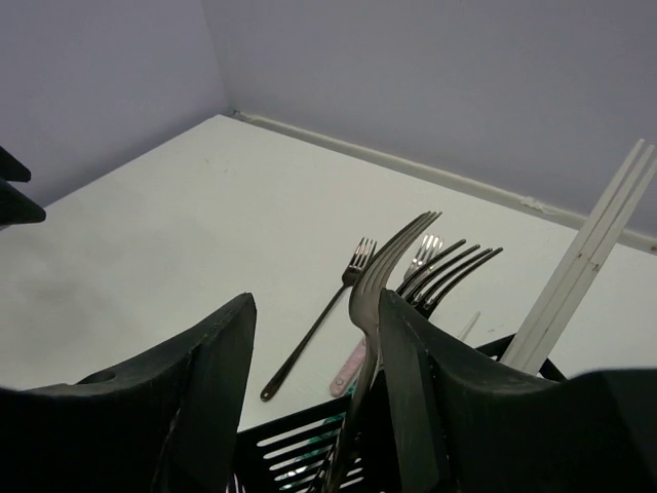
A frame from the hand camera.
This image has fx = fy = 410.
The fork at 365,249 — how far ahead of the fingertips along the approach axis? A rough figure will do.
9 inches
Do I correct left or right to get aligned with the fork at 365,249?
right
